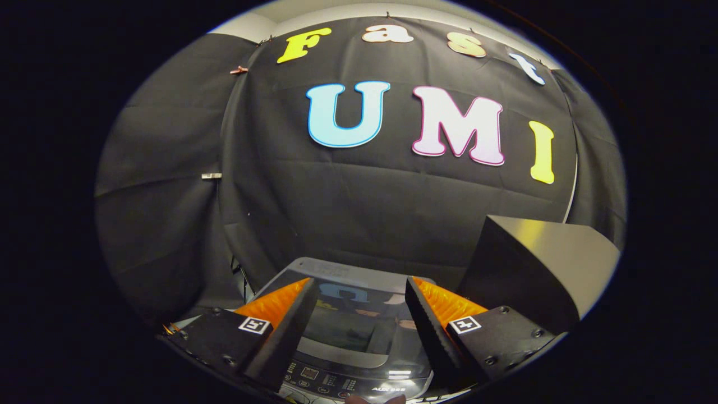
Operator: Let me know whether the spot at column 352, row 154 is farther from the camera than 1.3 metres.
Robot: No
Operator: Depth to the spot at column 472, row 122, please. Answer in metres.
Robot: 0.50 metres
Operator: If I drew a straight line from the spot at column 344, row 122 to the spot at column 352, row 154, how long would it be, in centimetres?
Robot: 14 centimetres
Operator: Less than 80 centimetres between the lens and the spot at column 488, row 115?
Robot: Yes
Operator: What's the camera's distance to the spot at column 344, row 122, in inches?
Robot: 23 inches
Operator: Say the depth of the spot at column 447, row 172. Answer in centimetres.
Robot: 57 centimetres
